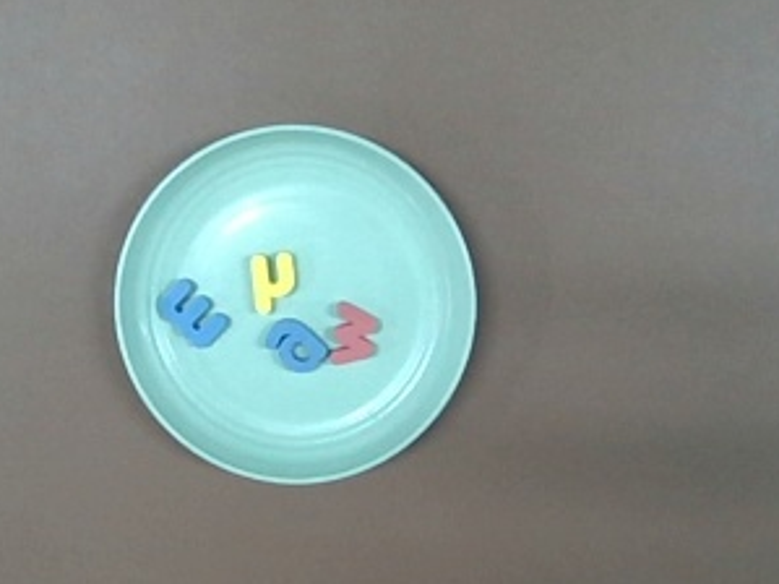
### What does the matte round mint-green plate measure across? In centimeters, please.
20.0 centimetres

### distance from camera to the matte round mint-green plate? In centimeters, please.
56.7 centimetres

